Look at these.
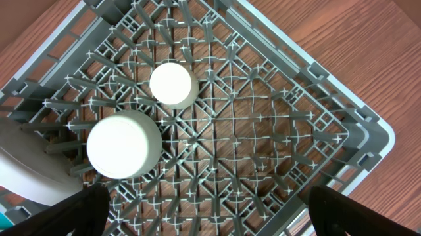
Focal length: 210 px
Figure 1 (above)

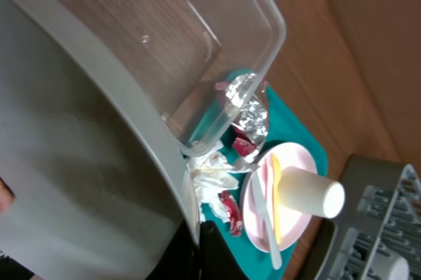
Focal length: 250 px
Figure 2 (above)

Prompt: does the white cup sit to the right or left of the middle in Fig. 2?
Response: Right.

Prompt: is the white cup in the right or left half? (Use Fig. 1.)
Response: Left.

